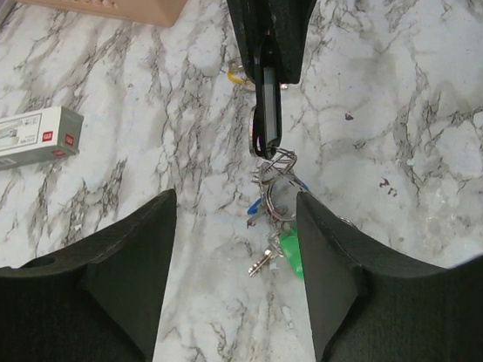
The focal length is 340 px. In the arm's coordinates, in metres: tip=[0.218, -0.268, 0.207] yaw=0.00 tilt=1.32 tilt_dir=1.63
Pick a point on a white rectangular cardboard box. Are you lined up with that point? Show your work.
White rectangular cardboard box: pixel (45, 134)
Going straight down, the gripper lands at: (289, 262)
Offset right in the picture ≈ -0.271 m
Offset up in the picture ≈ 0.145 m
Picture right, in the arm's axes = (cos(yaw), sin(yaw)) = (cos(0.00), sin(0.00)) = (1.000, 0.000)
Picture up, in the arm's axes = (-sin(yaw), cos(yaw)) = (0.000, 1.000)
Move = offset right × picture right + offset up × picture up = -0.271 × (1.000, 0.000) + 0.145 × (0.000, 1.000) = (-0.271, 0.145) m
Target = tip + move = (0.218, -0.268) + (-0.271, 0.145) = (-0.053, -0.123) m
Distance to move = √((-0.271)² + 0.145²) = 0.307 m
Lined up (within 0.02 m)? 0.307 ≥ 0.02, so no
